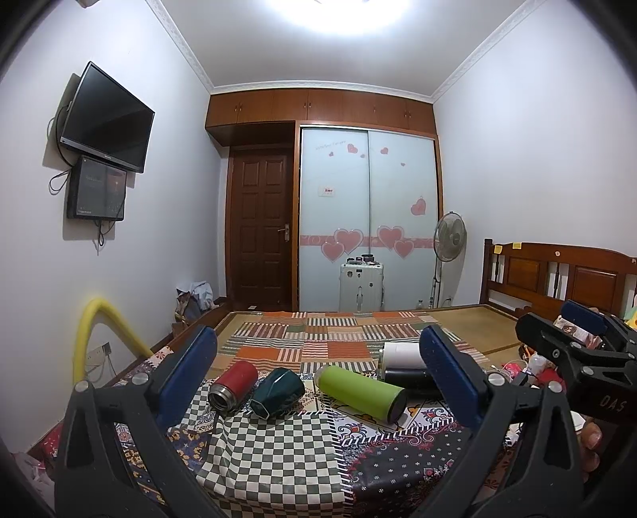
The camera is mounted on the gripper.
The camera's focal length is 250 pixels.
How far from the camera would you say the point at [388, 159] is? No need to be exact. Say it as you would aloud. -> two hundred thirty centimetres
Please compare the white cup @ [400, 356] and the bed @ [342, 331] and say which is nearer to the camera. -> the white cup
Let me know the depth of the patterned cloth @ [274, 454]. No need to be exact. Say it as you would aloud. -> twenty-six centimetres
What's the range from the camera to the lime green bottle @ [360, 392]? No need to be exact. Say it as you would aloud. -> thirty-six centimetres
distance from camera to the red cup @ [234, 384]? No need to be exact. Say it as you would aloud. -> thirty-seven centimetres
